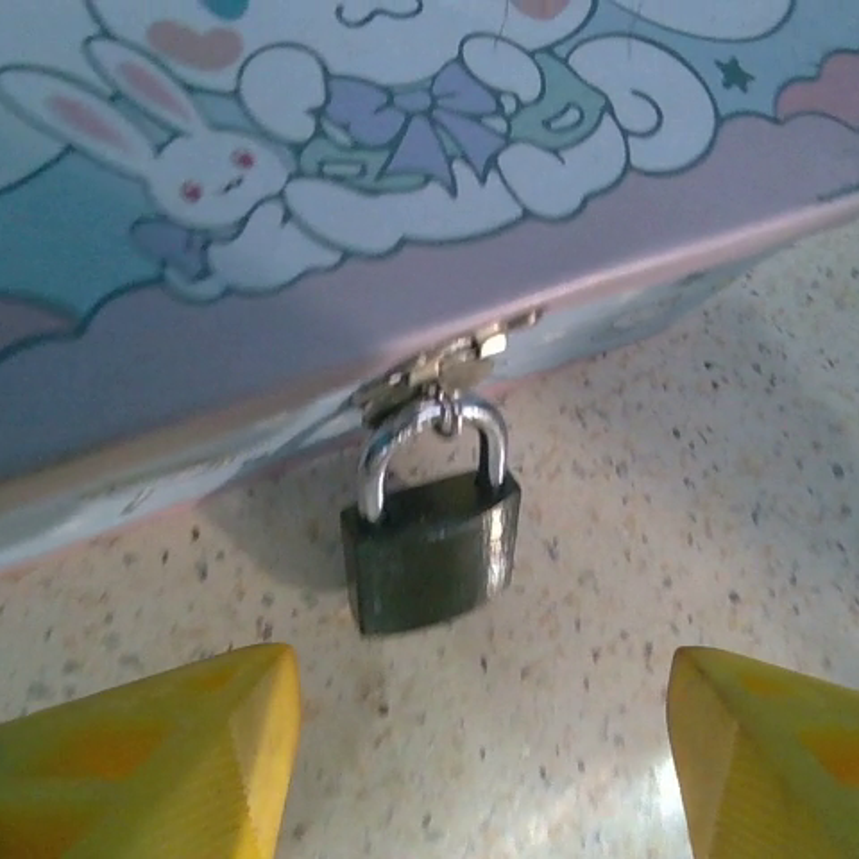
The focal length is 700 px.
For grasp planning: is the width of the small dark padlock less than 16 mm?
1. Yes
2. No
2
I'm trying to figure out the layout here. Is the small dark padlock on the left or the right of the pastel tin box located at <188, 215> in the photo?
1. left
2. right
2
From the camera's point of view, does the pastel tin box located at <188, 215> need to move closer or farther to get to the small dark padlock?
1. farther
2. closer
1
I need the image direction: is the small dark padlock up or down from the pastel tin box located at <188, 215> in this shot?
1. down
2. up
1
